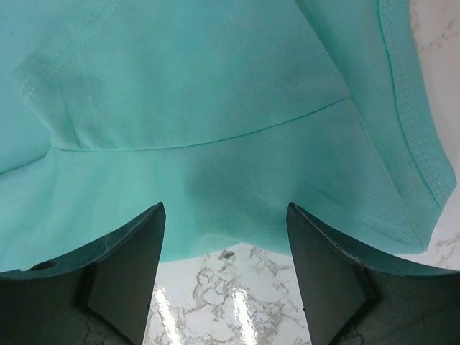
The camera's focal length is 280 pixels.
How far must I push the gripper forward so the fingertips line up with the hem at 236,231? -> 0.6 centimetres
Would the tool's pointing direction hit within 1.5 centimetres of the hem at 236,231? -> nope
